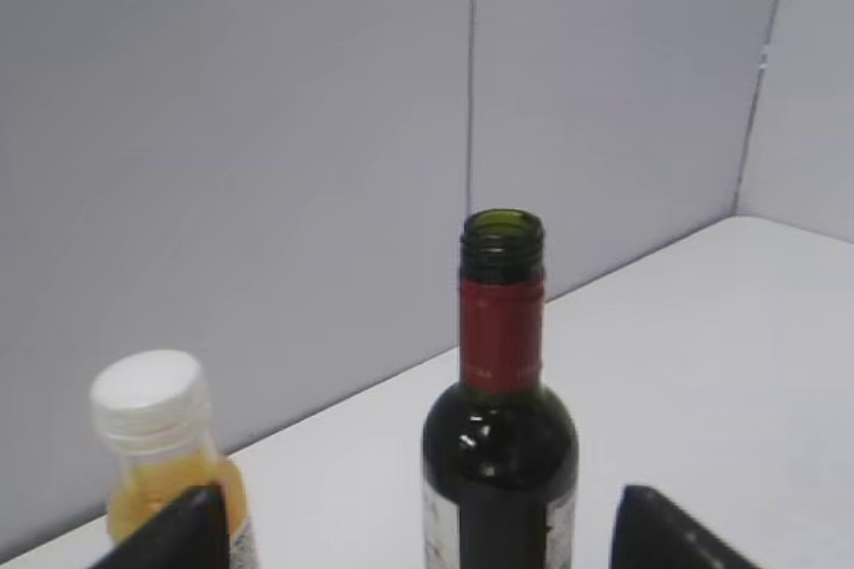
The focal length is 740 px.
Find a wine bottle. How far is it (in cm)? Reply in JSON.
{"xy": [498, 433], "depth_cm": 26.1}
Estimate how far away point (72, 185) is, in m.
0.400
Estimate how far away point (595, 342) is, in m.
0.641
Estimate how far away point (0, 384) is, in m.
0.412
